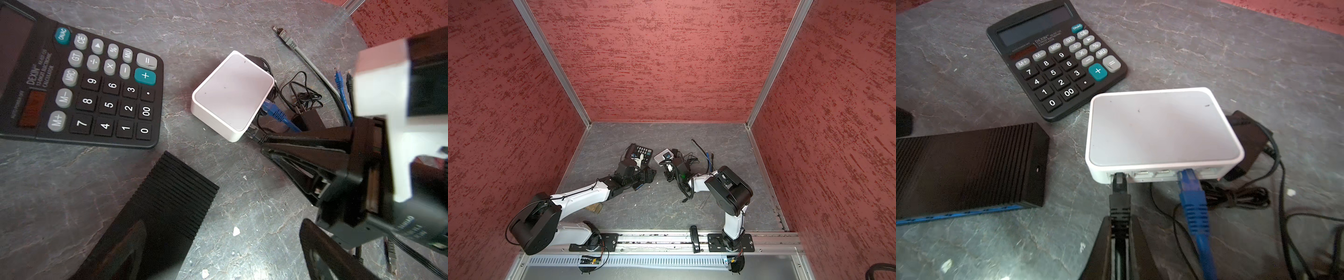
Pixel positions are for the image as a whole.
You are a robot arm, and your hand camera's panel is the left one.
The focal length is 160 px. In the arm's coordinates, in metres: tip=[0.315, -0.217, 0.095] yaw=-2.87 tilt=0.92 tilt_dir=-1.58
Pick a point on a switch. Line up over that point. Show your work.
Switch: at (232, 94)
Where the gripper would land: (198, 223)
Gap right in the picture: about 0.029 m
Gap up in the picture: about 0.127 m
Picture right, in the arm's axes = (cos(yaw), sin(yaw)) = (cos(-2.87), sin(-2.87)) = (-0.963, -0.268)
Picture up, in the arm's axes = (-sin(yaw), cos(yaw)) = (0.268, -0.963)
Move = gap right * picture right + gap up * picture up = 0.029 * (-0.963, -0.268) + 0.127 * (0.268, -0.963) = (0.006, -0.130) m
New position = tip + move = (0.315, -0.217) + (0.006, -0.130) = (0.321, -0.347) m
Length of the move = sqrt(0.006^2 + (-0.130)^2) = 0.130 m
Already lined up (within 0.02 m)? 0.130 >= 0.02, so no
